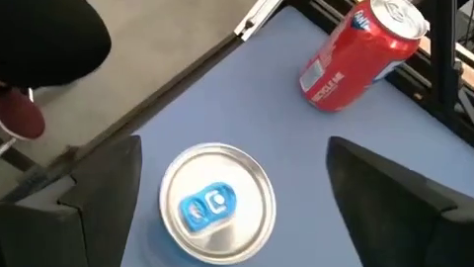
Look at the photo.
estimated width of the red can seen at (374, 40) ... 0.062 m
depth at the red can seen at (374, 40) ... 0.266 m
